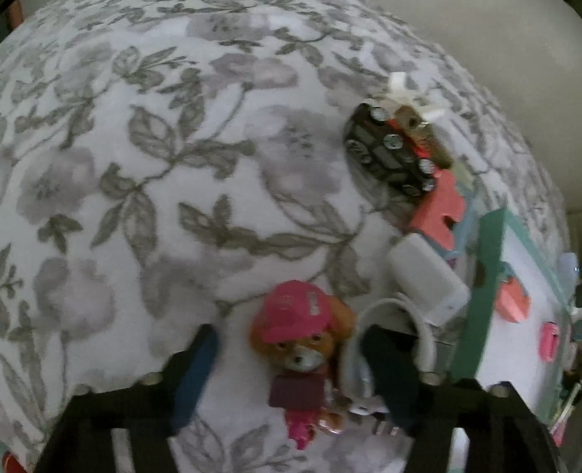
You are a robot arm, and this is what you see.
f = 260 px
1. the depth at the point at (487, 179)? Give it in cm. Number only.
21.2
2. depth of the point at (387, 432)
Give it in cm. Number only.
12.5
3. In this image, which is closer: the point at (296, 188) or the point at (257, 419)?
point at (257, 419)
